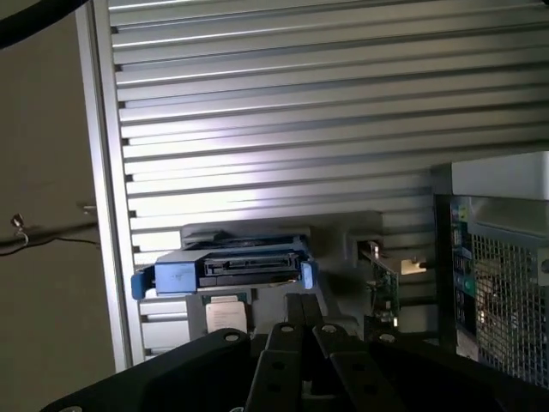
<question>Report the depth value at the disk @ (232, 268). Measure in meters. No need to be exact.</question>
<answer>0.22 m</answer>
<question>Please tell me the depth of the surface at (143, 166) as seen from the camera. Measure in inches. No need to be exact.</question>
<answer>15 in</answer>
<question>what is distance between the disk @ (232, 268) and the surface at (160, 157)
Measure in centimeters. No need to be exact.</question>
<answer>21 cm</answer>
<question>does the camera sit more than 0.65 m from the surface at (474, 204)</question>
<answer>no</answer>
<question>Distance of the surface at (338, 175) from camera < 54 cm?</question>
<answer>yes</answer>
